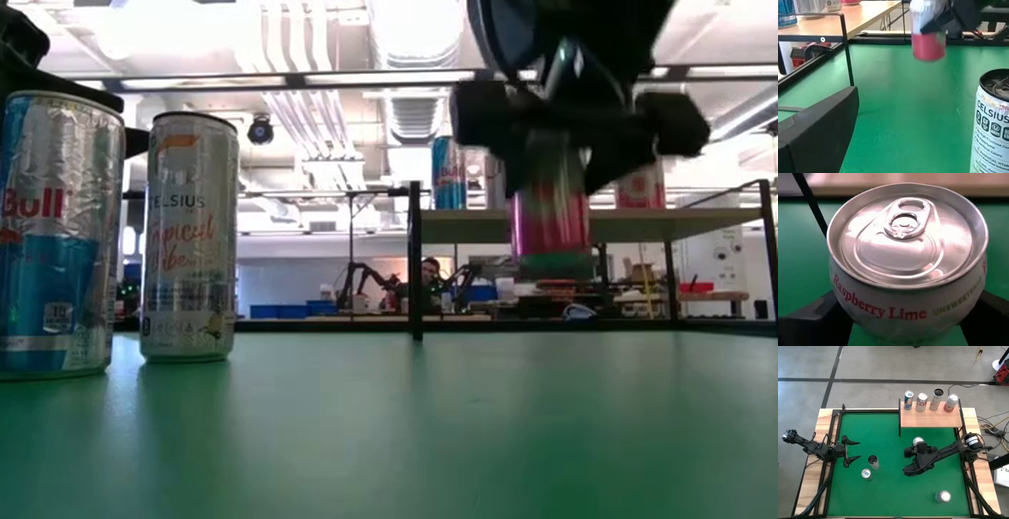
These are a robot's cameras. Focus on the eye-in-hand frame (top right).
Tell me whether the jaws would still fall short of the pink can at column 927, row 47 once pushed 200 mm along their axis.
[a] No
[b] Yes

b

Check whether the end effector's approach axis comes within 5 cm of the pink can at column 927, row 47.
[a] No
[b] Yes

a

